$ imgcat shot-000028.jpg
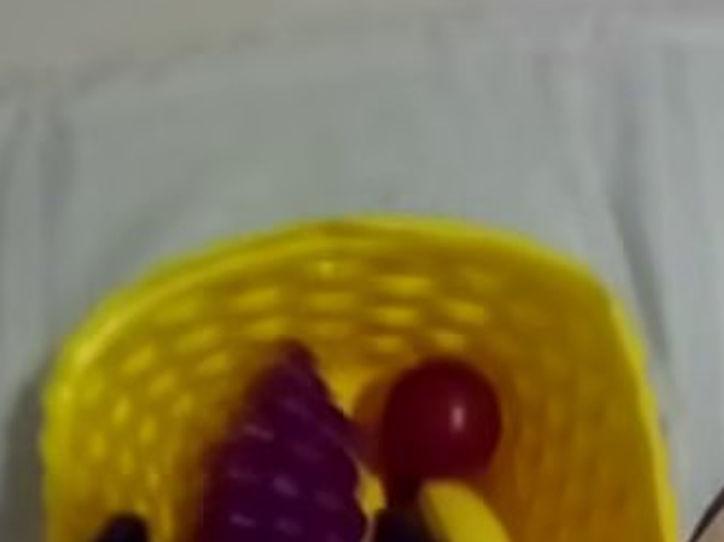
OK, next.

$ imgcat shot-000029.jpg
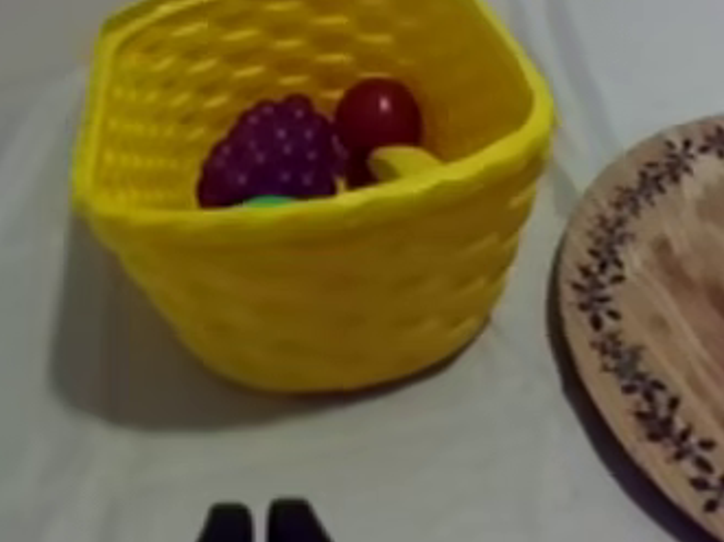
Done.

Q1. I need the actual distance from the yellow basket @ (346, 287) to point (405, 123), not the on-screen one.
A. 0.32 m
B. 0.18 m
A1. B

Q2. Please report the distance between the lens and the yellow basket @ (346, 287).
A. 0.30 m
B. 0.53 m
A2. A

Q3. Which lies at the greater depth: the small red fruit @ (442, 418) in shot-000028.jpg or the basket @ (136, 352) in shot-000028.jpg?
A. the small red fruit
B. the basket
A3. A

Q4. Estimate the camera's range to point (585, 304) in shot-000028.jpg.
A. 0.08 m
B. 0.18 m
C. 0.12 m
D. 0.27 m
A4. D

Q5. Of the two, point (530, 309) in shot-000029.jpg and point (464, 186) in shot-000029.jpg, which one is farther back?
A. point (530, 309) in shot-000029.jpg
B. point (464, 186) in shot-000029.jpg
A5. A

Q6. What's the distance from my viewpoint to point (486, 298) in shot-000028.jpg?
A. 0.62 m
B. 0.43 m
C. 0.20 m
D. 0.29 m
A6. D

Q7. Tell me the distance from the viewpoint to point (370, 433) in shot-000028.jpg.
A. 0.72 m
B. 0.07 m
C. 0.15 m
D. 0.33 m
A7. D

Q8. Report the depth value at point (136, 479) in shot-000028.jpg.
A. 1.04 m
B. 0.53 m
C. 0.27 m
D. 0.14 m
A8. C

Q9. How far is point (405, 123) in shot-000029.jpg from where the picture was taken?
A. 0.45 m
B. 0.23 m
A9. A

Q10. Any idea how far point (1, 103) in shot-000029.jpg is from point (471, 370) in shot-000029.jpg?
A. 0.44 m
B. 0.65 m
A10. A

